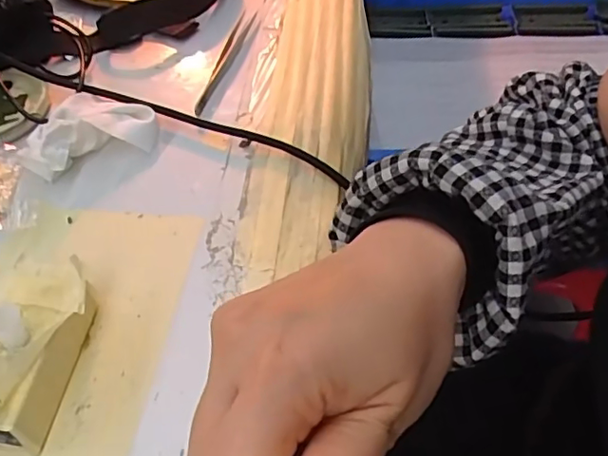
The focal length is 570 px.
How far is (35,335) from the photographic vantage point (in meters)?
0.248

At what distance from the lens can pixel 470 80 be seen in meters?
0.663

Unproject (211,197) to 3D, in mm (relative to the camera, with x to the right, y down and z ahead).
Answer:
(-56, -19, 343)

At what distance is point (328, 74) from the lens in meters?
0.409

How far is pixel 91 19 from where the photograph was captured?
459 mm

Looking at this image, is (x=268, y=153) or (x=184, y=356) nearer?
(x=184, y=356)

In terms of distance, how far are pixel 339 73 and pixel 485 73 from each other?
31.7 centimetres

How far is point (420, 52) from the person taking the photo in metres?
0.689

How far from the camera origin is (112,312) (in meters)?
0.293

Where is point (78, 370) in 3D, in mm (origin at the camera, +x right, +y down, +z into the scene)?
(-109, 69, 272)

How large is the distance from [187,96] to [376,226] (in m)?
0.218

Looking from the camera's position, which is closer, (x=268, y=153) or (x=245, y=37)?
(x=268, y=153)

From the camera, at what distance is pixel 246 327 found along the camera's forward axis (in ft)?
0.588

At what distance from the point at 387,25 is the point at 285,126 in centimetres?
42.9

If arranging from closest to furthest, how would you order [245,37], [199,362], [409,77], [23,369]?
[23,369] → [199,362] → [245,37] → [409,77]

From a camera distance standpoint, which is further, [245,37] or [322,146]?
[245,37]

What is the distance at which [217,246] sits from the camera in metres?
0.319

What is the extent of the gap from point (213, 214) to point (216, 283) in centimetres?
4.9

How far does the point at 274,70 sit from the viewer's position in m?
0.410

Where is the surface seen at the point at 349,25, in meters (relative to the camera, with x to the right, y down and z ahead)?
(0.035, -0.161, 0.455)

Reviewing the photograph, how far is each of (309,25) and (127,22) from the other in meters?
0.140

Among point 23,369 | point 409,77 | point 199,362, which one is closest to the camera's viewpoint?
point 23,369

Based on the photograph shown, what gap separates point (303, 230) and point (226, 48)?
179mm
